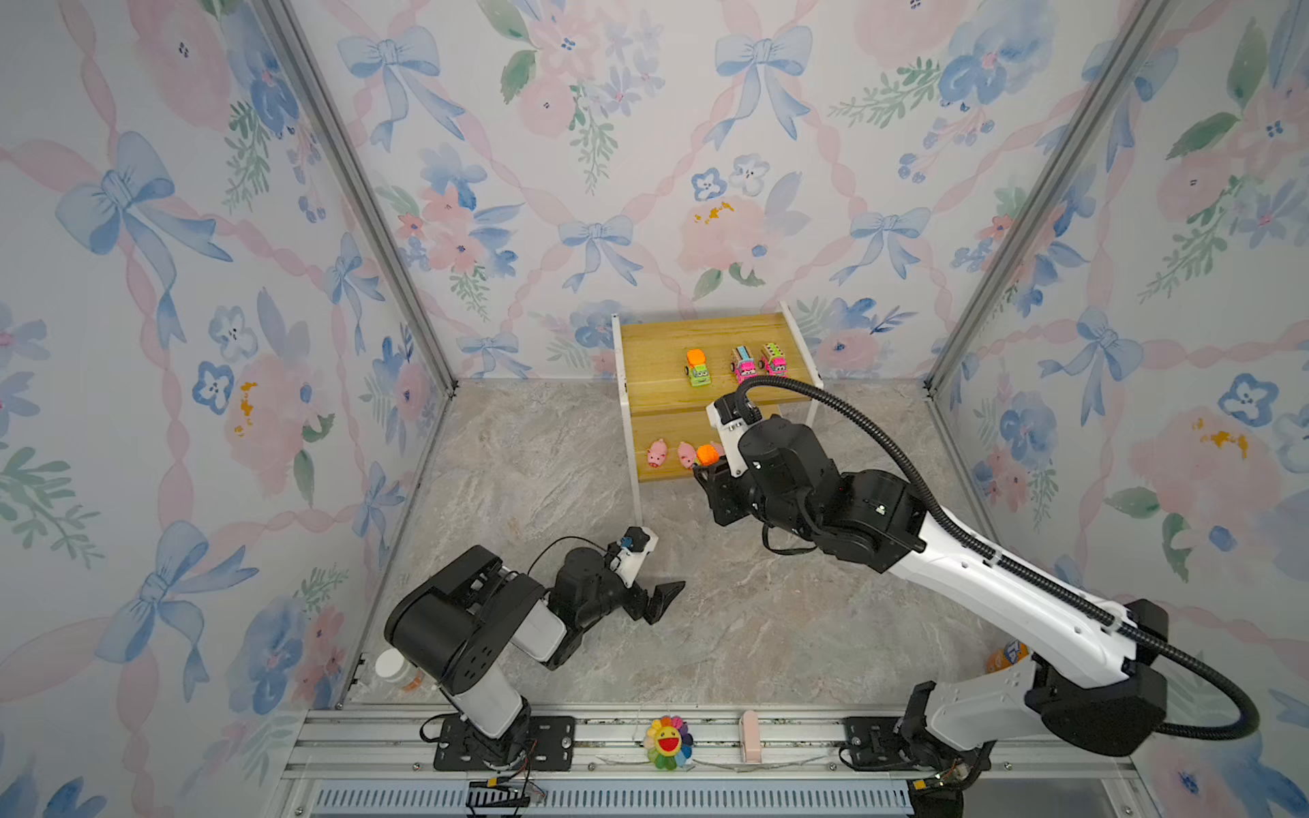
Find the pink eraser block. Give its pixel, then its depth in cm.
(753, 748), 72.7 cm
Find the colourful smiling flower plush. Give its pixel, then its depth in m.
(669, 740), 0.759 m
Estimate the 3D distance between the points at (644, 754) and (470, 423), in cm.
75.7
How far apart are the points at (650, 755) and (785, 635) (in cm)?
28.5
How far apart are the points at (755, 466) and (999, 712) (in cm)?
37.5
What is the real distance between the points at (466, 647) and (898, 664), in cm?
69.6
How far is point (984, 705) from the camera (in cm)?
55.1
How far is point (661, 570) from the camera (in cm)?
93.3
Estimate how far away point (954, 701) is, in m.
0.606
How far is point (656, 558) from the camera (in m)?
0.949
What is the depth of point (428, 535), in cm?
98.0
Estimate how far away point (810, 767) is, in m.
0.748
